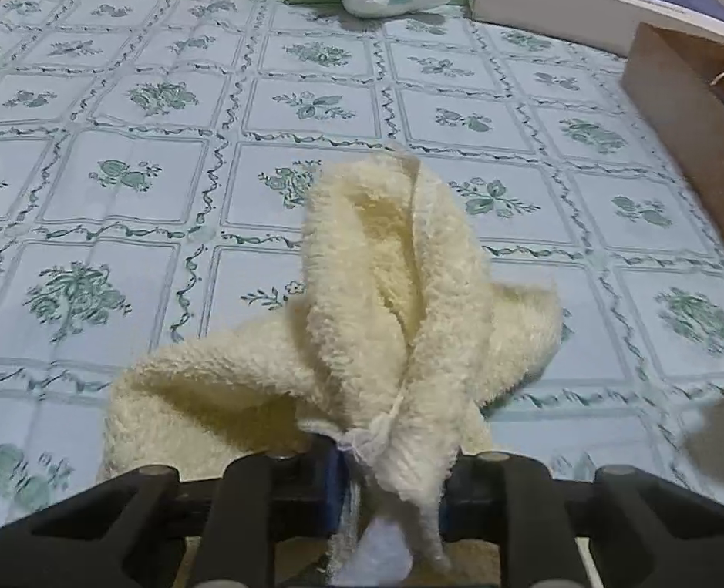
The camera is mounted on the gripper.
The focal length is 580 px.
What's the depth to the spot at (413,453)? 118 mm.
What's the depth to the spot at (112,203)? 271 mm.
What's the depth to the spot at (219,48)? 403 mm.
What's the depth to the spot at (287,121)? 338 mm.
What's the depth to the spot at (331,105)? 359 mm.
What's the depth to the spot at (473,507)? 97 mm.
